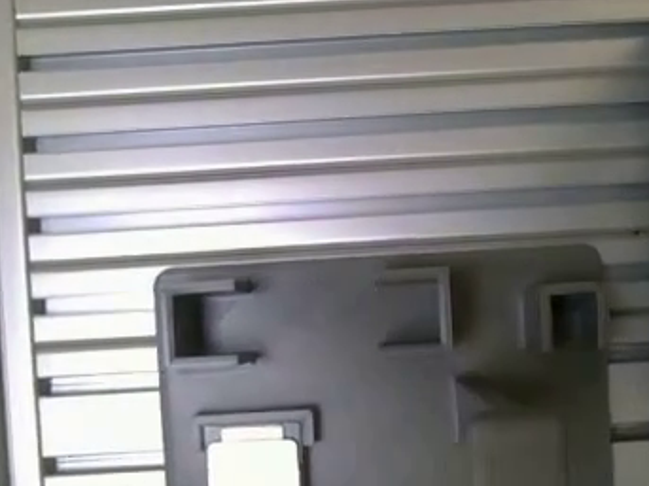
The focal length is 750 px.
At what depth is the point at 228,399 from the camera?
0.36 m

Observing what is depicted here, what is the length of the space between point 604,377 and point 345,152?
167 mm

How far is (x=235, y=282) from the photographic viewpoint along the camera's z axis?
326 mm

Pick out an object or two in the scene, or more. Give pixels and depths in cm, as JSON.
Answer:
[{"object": "grey fixture plate", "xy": [347, 377], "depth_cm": 35.5}, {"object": "cpu", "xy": [254, 483], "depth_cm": 33.8}]

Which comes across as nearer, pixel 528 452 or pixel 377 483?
pixel 528 452

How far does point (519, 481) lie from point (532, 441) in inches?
0.49

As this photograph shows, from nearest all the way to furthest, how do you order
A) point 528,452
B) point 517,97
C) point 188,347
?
point 528,452 < point 188,347 < point 517,97

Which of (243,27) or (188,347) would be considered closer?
(188,347)

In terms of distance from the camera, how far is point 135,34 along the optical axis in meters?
0.39

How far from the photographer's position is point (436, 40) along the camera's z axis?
1.227 ft

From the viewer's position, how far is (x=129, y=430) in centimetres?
36.7

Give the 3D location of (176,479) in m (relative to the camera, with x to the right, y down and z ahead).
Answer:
(-0.072, 0.115, 0.357)

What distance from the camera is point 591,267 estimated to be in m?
0.35

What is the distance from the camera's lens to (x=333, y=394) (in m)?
0.35

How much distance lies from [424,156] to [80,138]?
0.556ft

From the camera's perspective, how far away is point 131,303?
0.37 metres

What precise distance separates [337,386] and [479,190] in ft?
0.39

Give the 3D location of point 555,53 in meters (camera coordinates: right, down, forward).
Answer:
(0.113, -0.092, 0.367)
